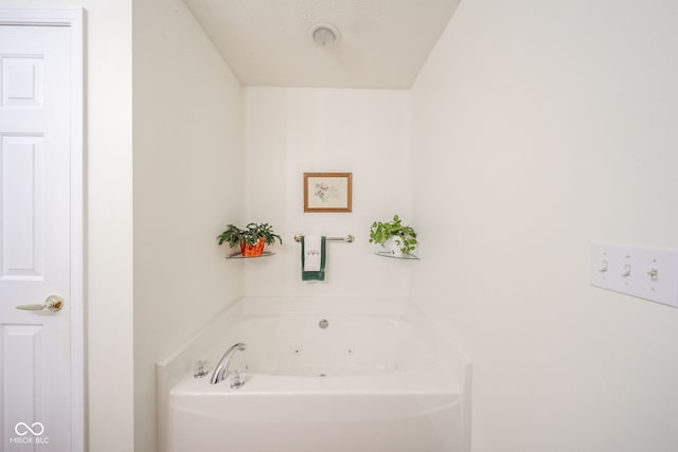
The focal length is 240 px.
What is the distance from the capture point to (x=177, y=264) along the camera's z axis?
3.78ft

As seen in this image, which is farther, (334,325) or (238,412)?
(334,325)

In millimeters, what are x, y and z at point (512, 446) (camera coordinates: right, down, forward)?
(591, 752, 811)

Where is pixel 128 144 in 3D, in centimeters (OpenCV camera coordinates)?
(-80, -31, 90)

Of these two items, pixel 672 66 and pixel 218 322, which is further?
pixel 218 322

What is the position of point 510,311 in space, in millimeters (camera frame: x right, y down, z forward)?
(588, 295, 817)

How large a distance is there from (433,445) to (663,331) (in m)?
0.96

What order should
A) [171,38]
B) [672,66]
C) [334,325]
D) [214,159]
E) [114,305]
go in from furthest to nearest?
[334,325] → [214,159] → [171,38] → [114,305] → [672,66]

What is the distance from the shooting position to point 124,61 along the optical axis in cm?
90

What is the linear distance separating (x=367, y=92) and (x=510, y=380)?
2.02 metres

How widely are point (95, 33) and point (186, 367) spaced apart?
4.78 feet

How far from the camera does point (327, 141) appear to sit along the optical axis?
1956 mm

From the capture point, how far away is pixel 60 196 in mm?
915

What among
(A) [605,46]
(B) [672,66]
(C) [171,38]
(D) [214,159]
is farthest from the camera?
(D) [214,159]

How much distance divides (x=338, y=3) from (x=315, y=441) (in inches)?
79.6

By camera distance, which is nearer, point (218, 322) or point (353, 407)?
point (353, 407)

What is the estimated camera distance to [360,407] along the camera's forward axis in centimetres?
102

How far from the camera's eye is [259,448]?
1.00 metres

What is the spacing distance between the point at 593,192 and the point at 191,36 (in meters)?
1.79

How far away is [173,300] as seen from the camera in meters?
1.12

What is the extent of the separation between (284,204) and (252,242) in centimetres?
45

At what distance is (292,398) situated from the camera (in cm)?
102

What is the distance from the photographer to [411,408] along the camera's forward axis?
103cm
